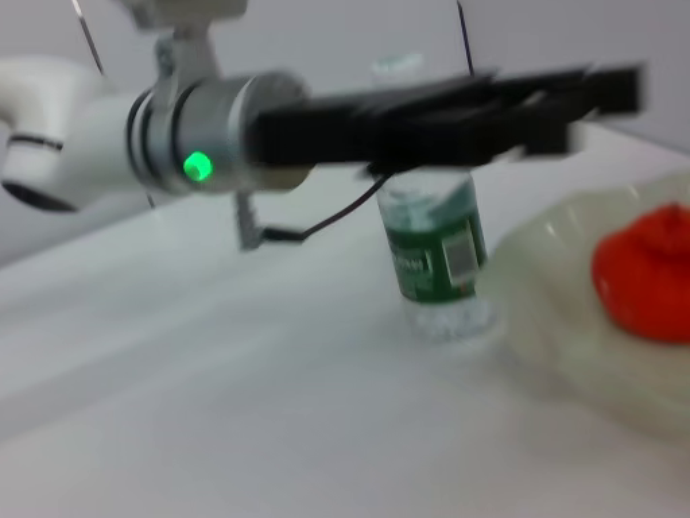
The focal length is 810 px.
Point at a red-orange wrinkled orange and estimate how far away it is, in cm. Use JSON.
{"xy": [640, 266], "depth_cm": 45.9}
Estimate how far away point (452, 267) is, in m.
0.504
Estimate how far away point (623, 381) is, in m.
0.381
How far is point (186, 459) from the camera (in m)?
0.496
